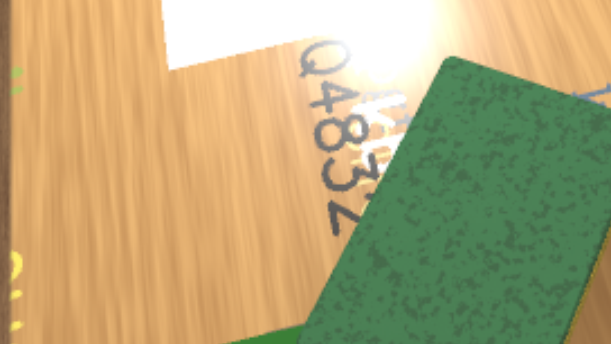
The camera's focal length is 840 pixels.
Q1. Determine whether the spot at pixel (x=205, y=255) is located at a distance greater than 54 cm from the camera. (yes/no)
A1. no

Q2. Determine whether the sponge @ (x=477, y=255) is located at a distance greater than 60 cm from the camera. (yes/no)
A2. no

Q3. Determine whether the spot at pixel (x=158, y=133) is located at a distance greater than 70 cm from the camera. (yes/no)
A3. no

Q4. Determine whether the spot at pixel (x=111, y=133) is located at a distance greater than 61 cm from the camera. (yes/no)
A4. no

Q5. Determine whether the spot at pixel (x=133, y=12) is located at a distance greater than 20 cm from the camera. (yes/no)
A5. yes

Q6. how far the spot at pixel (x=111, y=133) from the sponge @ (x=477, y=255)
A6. Roughly 15.7 cm in a straight line.

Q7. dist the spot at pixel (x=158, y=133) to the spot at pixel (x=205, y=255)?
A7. 5.5 cm or so.

